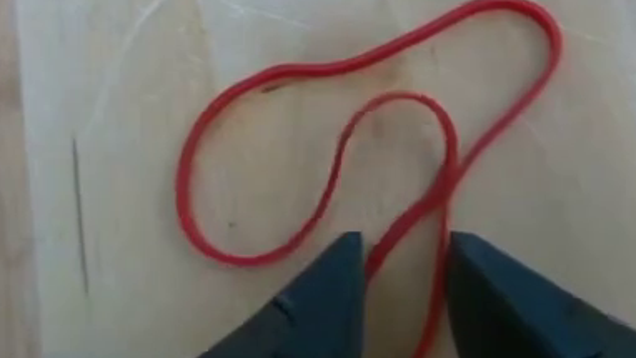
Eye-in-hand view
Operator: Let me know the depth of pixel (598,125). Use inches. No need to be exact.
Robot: about 4 in
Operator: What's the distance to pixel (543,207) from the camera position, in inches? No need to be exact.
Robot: about 4 in
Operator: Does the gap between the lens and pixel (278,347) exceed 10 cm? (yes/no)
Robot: no
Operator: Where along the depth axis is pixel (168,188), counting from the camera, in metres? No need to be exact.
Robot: about 0.12 m
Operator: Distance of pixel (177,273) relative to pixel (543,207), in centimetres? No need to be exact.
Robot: about 8 cm
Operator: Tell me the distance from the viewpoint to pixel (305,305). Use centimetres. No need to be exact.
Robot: about 7 cm
